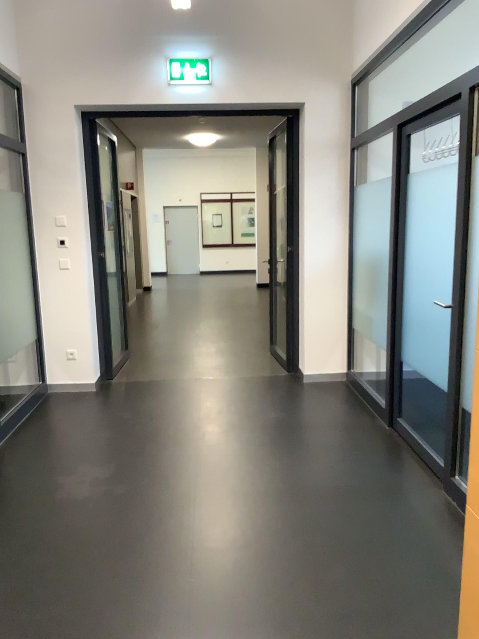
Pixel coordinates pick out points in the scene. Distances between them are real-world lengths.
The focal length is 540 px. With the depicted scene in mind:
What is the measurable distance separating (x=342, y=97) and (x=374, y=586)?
3.84 meters

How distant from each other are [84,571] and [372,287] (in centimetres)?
332

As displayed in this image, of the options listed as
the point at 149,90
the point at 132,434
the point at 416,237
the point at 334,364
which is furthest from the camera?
the point at 334,364

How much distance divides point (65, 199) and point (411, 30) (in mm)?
2925

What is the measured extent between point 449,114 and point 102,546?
2777 millimetres

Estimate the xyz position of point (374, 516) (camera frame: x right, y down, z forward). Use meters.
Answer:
(0.66, 0.99, 2.66)

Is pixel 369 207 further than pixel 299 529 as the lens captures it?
Yes

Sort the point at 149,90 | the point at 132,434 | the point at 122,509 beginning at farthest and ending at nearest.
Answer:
the point at 149,90, the point at 132,434, the point at 122,509

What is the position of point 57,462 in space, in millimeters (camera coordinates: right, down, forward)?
(-1151, 906, 3363)

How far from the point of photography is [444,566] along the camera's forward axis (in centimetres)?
229

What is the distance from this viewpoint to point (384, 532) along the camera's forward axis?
2.53m

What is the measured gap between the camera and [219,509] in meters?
2.77

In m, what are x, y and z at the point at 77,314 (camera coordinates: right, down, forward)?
(-1.41, -0.03, 4.62)

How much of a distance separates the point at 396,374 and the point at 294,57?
2.68 metres

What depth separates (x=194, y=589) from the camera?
217 centimetres

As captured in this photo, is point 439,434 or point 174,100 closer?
point 439,434

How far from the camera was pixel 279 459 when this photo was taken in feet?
10.9

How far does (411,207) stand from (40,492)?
2.85 metres

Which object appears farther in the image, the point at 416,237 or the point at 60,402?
the point at 60,402

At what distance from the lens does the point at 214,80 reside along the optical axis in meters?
4.45

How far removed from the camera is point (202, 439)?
12.0 feet

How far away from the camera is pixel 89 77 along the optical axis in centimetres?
435

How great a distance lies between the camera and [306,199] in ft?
15.3
